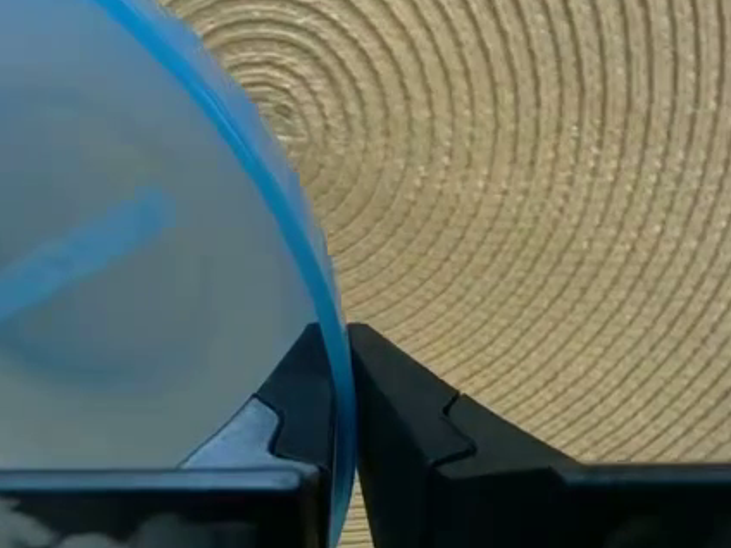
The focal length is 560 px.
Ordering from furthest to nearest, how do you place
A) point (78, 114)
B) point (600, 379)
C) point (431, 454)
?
point (600, 379) > point (78, 114) > point (431, 454)

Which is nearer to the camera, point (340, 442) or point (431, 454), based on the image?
point (431, 454)

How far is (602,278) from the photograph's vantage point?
6.43 inches

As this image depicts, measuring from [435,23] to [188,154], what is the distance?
0.075m

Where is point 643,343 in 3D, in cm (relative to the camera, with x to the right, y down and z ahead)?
(7.8, 2.0, 16.9)

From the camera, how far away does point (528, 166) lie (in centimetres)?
15.5

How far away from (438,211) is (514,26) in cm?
5.0

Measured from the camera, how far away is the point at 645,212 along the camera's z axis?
0.157 m

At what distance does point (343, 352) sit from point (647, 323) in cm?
11.2

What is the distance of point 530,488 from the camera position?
43 millimetres

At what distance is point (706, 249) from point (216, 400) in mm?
134

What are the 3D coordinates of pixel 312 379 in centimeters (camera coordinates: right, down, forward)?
(-0.8, 1.5, 7.9)

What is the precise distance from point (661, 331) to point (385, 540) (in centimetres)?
11.9

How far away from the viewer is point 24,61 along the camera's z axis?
0.102 m

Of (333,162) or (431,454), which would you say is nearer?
(431,454)

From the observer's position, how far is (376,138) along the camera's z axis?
15.4 centimetres

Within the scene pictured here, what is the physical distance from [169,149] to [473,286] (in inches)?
3.70

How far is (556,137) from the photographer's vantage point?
0.500ft

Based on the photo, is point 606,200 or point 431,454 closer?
point 431,454

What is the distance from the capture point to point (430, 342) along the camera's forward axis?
17.2 cm

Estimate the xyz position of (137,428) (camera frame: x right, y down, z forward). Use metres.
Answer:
(-0.055, 0.037, 0.130)

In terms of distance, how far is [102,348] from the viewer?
12.8 centimetres

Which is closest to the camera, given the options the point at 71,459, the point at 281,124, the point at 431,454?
the point at 431,454
